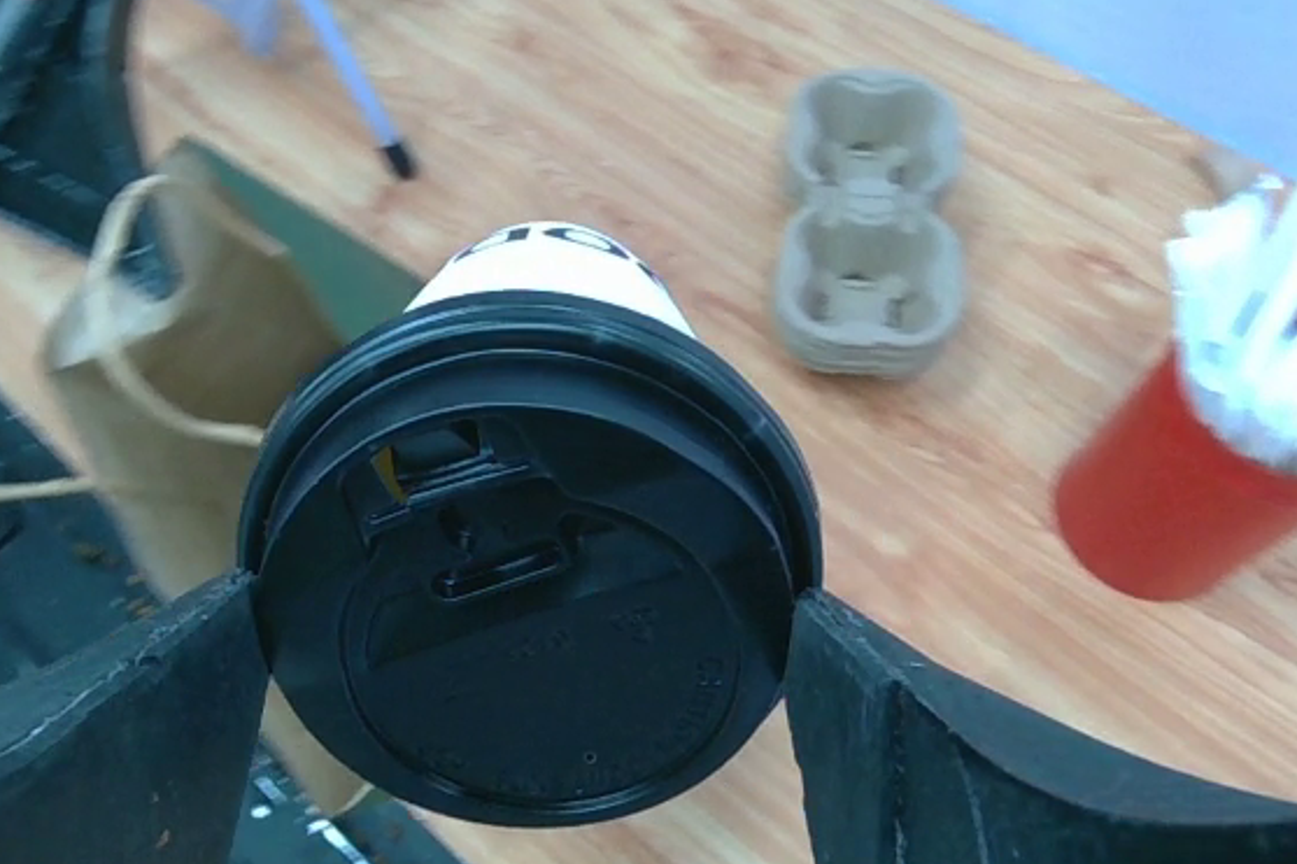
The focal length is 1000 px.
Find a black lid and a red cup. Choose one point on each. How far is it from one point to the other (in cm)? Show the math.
Black lid: pixel (529, 536), depth ~ 13.3 cm
Red cup: pixel (1174, 508), depth ~ 49.0 cm
Difference in the image plane ~ 30.6 cm
Depth difference = 49.0 - 13.3 = 35.7 cm
Total distance = sqrt(difference in the image plane**2 + depth difference**2) = sqrt(30.6**2 + 35.7**2) = 47.0 cm
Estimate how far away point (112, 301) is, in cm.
38.3
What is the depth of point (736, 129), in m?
0.734
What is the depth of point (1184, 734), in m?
0.534
